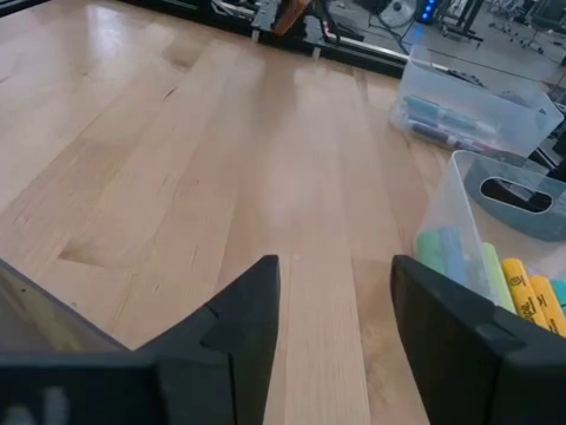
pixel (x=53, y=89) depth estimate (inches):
14.3
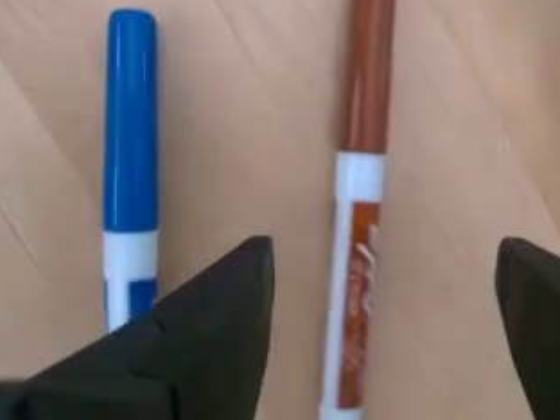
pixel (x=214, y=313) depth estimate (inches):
3.0
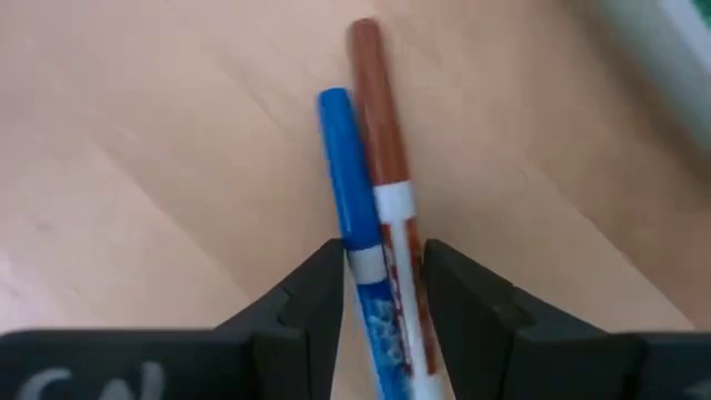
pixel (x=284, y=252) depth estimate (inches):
5.3
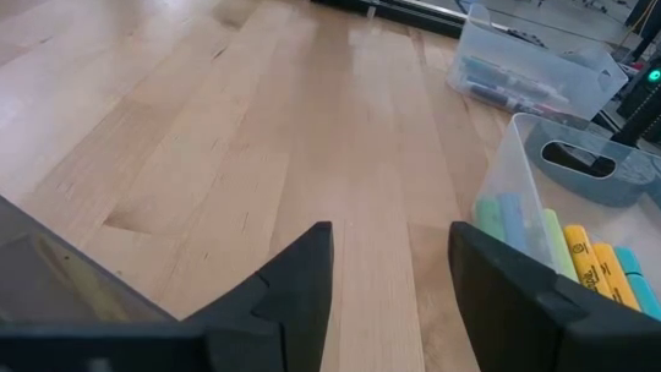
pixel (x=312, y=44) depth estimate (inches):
19.8
